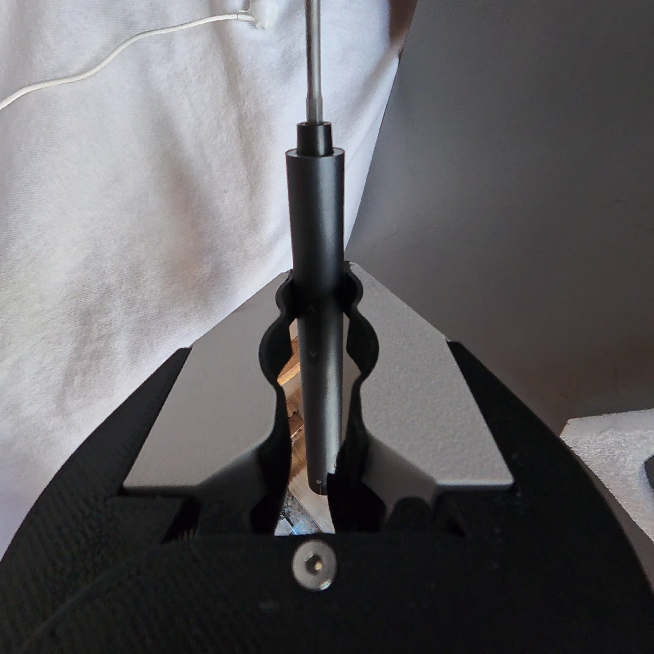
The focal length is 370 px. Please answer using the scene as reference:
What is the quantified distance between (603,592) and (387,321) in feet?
0.215

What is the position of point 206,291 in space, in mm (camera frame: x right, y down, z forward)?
(-63, -20, 193)

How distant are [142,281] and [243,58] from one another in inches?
4.35

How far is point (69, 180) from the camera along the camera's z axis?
146 millimetres

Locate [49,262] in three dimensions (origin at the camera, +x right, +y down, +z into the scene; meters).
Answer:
(-0.117, -0.028, 0.155)

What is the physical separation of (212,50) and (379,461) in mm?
174

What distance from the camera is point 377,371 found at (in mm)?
88

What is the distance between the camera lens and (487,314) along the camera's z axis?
227 mm

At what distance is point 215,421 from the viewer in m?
0.076

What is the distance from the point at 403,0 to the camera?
16.3cm

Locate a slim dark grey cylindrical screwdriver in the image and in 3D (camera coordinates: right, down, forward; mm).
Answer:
(317, 243), at (-3, -25, 109)

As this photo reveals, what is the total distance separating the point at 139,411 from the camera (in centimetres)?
7.8

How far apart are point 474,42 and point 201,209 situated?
0.449 ft

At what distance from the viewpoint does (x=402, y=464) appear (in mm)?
69

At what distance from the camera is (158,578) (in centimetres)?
5.1
